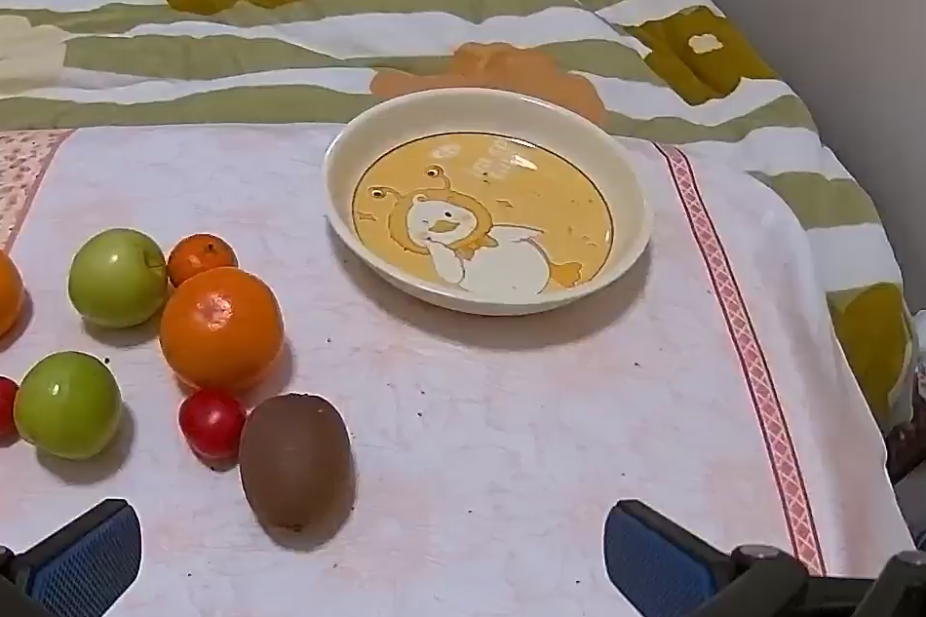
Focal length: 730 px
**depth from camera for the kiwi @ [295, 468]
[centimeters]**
30.5 cm

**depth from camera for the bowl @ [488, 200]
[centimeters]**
44.9 cm

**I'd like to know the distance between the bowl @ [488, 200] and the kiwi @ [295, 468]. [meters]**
0.228 m

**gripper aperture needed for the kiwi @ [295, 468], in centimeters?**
5.0 cm

